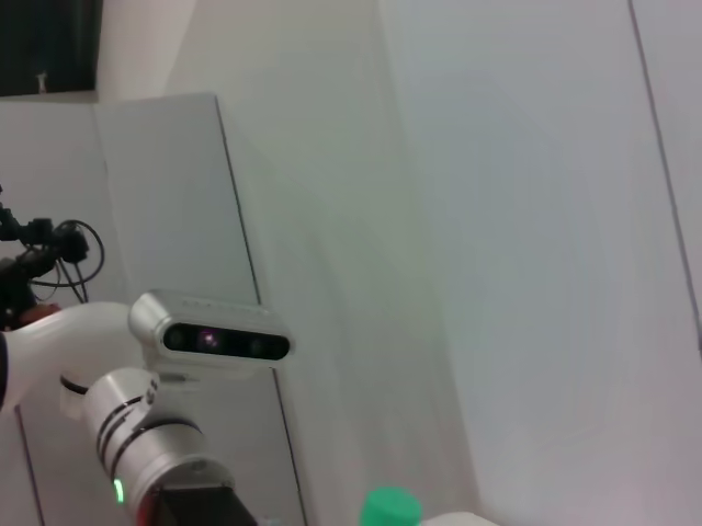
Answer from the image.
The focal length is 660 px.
<question>Which lies at a shorter distance from the camera: the spot at pixel (108, 134) or the spot at pixel (404, 461)?</question>
<answer>Closer: the spot at pixel (404, 461)</answer>
<question>From the camera, how far is the spot at pixel (360, 378)?</question>
<answer>That's 1.47 metres.</answer>
<question>What distance is the spot at pixel (675, 298) from the camera at?</question>
<answer>Close to 0.54 metres.</answer>
<question>which one closer to camera, the spot at pixel (85, 187) or the spot at pixel (408, 58)?</question>
<answer>The spot at pixel (408, 58), it seems.</answer>
<question>What depth does the camera see the spot at pixel (360, 385) at?</question>
<answer>Maybe 1.48 metres.</answer>
